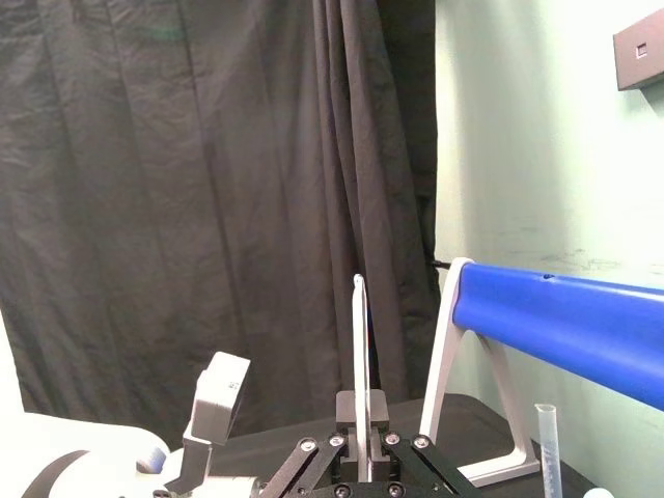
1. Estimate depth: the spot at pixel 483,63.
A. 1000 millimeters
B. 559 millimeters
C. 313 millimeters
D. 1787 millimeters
A
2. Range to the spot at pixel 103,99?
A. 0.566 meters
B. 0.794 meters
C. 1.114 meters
C
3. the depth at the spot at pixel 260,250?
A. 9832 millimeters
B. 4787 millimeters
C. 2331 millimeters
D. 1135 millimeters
D
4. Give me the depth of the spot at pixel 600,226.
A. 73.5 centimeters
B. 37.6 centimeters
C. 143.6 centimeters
A
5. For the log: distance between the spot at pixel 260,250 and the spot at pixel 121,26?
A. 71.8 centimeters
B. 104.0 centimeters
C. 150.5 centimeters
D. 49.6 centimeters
A
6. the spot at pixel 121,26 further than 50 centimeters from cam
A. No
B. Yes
B
